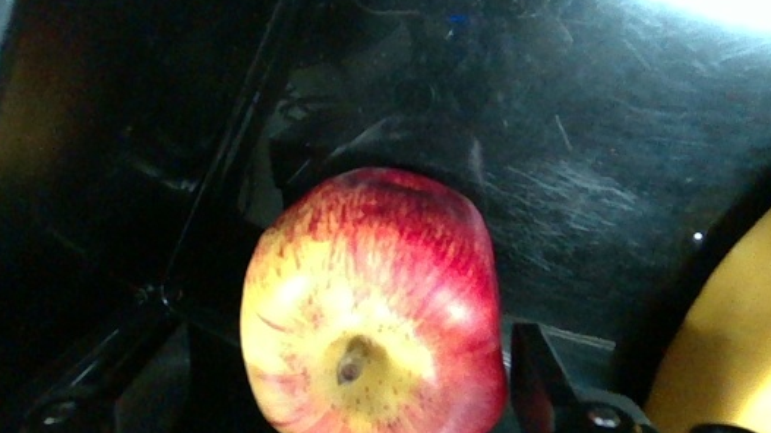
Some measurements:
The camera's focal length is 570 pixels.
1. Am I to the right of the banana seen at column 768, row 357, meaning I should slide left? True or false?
False.
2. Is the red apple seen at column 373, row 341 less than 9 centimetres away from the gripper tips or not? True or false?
True.
